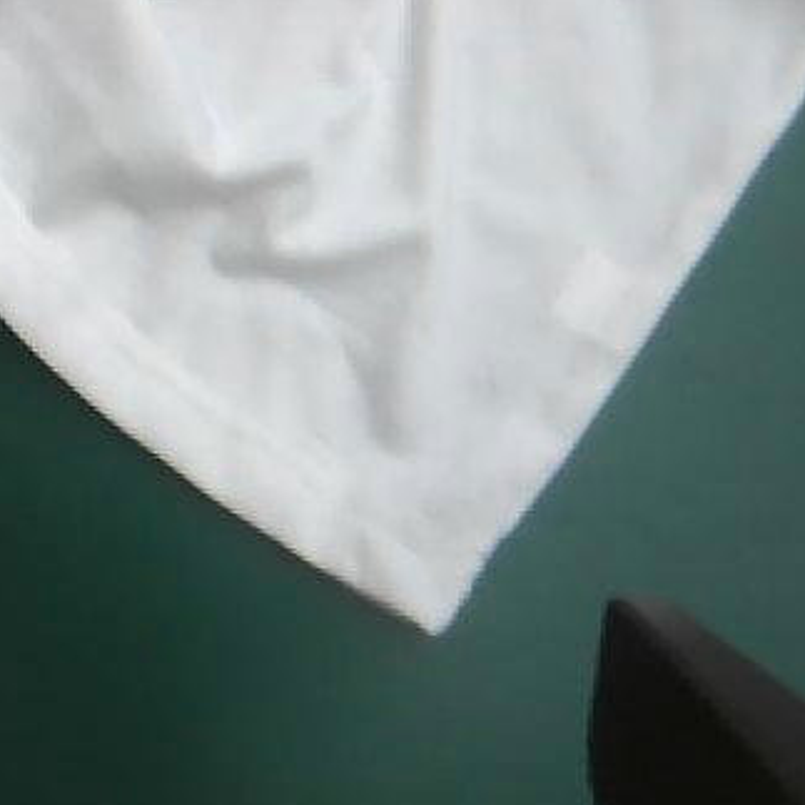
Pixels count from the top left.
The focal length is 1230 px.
Operator: Wrist camera view: which way, up or down, to aim the gripper at the T-shirt near (382, 153)?
Robot: Direction: up.
